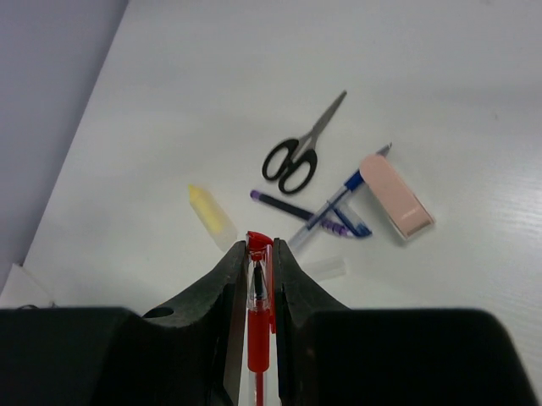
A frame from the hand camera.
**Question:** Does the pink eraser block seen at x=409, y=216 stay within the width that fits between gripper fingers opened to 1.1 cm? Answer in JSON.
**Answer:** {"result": false}

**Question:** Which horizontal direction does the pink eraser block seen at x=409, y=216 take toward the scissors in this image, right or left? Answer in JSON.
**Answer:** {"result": "left"}

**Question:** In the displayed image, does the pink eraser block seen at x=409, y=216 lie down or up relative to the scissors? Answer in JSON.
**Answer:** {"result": "down"}

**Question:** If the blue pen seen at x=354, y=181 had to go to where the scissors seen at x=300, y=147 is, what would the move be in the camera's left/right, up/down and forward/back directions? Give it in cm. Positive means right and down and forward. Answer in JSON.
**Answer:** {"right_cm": -4.2, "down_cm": -3.8, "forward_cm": 5.0}

